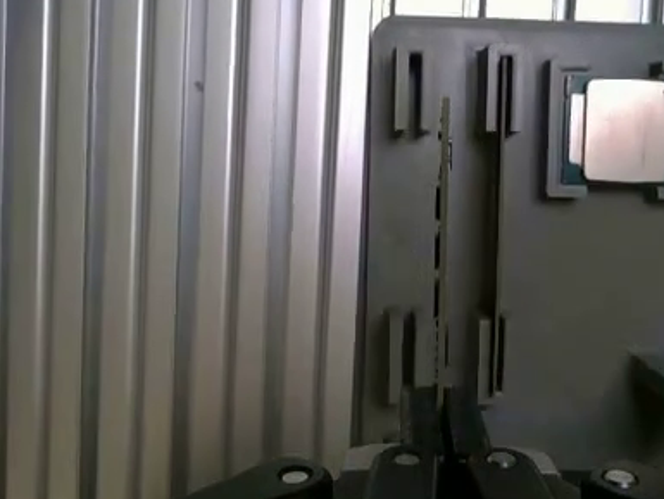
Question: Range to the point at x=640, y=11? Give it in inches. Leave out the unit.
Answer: 11.1

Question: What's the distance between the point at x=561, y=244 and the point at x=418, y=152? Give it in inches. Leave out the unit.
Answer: 2.9

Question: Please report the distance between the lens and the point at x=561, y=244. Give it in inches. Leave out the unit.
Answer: 11.2

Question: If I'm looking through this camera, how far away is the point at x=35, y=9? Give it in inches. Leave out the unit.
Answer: 11.4

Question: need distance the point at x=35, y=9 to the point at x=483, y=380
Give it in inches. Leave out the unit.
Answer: 9.6

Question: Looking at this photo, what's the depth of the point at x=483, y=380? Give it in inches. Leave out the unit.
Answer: 11.1

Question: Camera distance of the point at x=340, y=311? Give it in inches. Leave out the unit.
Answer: 11.8

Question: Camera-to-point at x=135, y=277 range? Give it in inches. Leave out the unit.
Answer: 11.8

